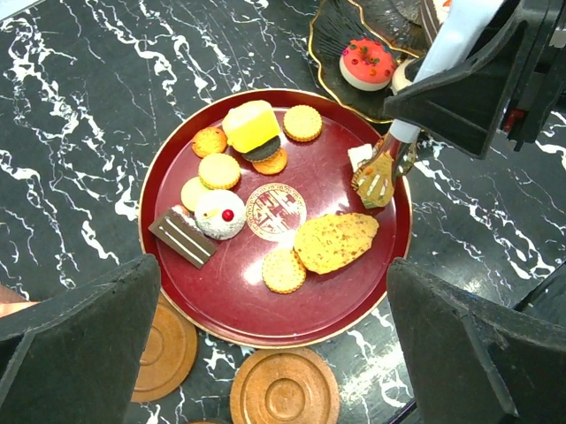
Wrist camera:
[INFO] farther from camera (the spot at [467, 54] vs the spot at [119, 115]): the spot at [119, 115]
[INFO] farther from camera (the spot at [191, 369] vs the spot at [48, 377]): the spot at [191, 369]
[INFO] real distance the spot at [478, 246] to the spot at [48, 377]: 454 mm
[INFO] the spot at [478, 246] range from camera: 439 mm
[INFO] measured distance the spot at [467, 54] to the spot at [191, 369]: 370 mm
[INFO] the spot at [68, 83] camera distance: 498 mm
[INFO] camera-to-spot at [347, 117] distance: 465 mm
